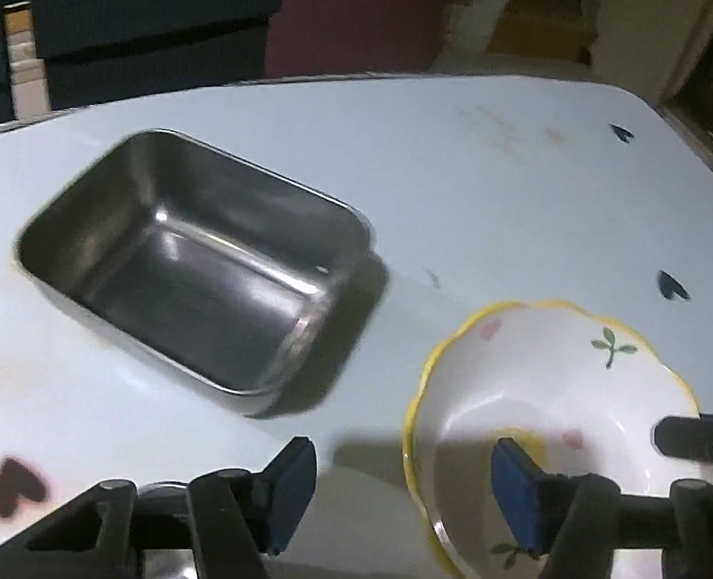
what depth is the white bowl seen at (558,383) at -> approximately 207 millimeters
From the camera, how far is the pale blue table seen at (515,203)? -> approximately 337 millimeters
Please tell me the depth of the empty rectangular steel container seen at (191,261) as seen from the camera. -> approximately 258 millimeters
